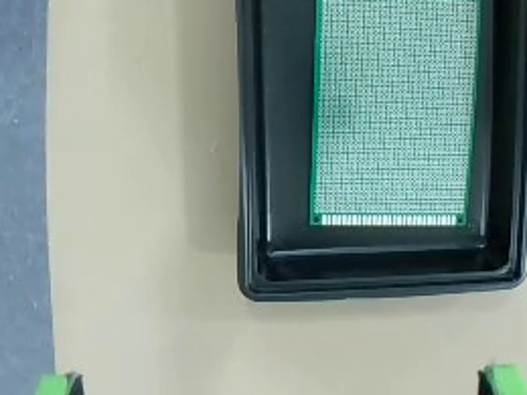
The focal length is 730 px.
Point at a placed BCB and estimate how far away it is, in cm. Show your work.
Position in the image: (398, 104)
Edge pixels: (314, 101), (474, 108)
Size in the image = √((474 − 314)² + (108 − 101)²) = 160 px
True size ≈ 7.9 cm
Depth = focal length × true size ÷ size in the image = 730 × 7.9 ÷ 160 = 36.0 cm
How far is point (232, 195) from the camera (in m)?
0.357
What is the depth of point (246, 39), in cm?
30.7
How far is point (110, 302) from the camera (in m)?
0.367
